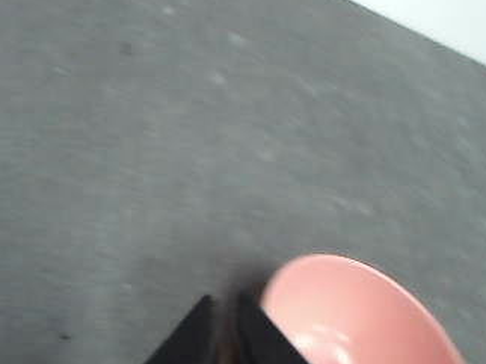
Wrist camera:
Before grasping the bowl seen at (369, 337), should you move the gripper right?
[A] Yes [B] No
A
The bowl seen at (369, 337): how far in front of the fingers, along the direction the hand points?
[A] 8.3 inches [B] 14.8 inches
A
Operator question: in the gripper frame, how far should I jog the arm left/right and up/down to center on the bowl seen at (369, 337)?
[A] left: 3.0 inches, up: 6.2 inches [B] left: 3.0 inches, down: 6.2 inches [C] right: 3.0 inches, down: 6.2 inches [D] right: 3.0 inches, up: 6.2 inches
C
